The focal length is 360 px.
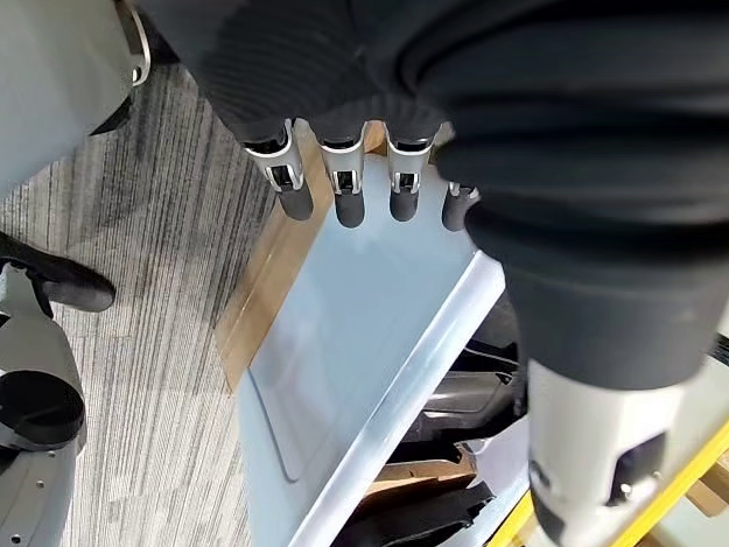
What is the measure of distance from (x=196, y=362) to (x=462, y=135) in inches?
31.94

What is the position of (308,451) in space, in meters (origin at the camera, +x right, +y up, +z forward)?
(-0.054, -0.174, 0.347)

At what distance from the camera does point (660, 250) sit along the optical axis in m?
0.05

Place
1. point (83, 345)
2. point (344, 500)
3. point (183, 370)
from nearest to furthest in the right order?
1. point (344, 500)
2. point (83, 345)
3. point (183, 370)

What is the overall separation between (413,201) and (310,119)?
10.1 cm

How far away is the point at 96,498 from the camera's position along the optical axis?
78.7 centimetres

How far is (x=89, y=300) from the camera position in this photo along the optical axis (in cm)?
59.2

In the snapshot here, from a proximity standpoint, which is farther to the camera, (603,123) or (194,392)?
(194,392)

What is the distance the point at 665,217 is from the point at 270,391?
0.48 m

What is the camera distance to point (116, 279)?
2.023ft

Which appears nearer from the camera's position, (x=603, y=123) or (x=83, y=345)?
(x=603, y=123)

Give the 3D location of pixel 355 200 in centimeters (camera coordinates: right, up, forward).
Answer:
(-0.4, 3.5, 18.0)

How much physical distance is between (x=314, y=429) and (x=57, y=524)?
0.20 metres

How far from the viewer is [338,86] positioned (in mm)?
73

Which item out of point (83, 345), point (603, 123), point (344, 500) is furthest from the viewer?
point (83, 345)

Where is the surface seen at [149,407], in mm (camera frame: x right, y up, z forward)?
(-444, -279, 753)

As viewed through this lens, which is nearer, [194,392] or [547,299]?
[547,299]

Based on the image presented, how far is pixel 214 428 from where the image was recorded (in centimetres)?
85.7

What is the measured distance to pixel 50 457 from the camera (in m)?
0.28

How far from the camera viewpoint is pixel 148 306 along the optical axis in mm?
660

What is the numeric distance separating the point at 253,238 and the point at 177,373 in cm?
32.7

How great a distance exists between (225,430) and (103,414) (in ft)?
0.86

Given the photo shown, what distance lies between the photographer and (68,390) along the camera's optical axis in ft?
1.06
